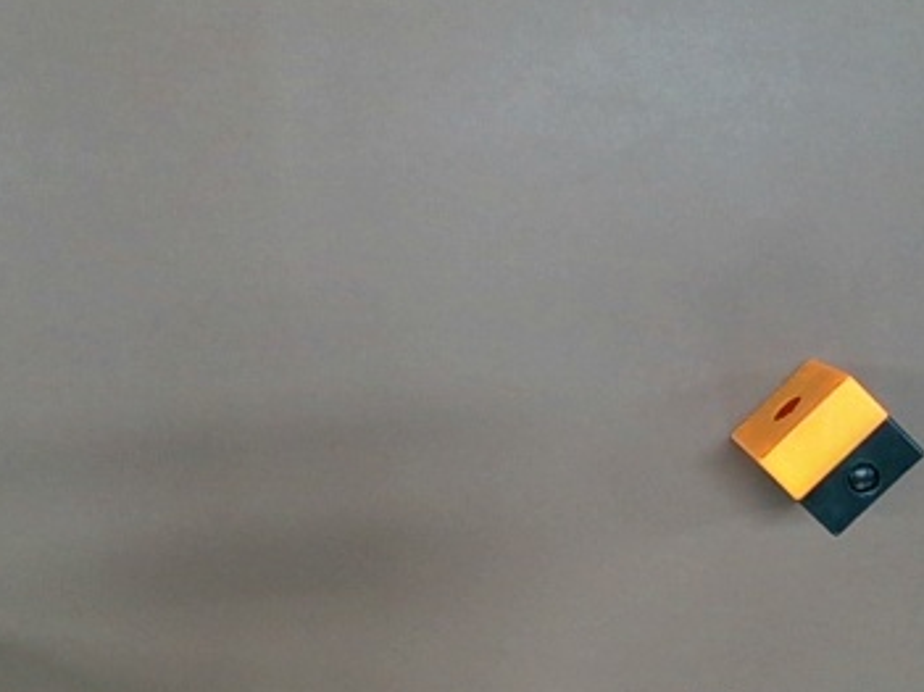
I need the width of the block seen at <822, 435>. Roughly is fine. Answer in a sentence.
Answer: I'd put it at 0.09 m.
